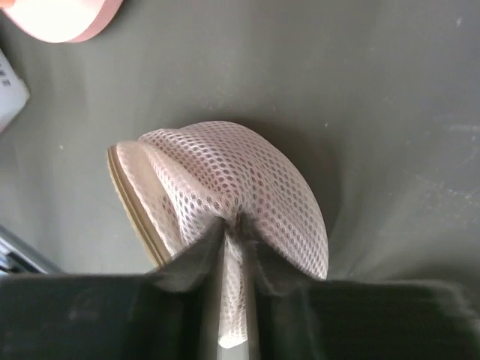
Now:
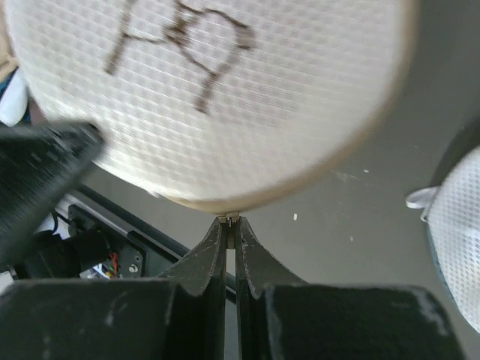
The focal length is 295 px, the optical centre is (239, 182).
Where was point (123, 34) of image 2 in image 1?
out of view
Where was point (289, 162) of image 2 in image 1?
out of view
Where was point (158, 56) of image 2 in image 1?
out of view
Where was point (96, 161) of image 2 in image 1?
moved
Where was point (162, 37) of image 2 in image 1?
out of view
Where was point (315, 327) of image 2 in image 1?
on the gripper
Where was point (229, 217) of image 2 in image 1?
moved
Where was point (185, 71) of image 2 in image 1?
out of view
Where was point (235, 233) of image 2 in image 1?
on the gripper
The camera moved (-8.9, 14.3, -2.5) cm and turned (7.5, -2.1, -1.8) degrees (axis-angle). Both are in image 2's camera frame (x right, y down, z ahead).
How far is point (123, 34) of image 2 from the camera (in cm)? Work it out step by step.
In image 1: out of view, so can't triangulate
Depth ≈ 11.2 cm
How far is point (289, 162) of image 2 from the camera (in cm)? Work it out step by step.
In image 1: out of view, so can't triangulate
Depth ≈ 12.5 cm
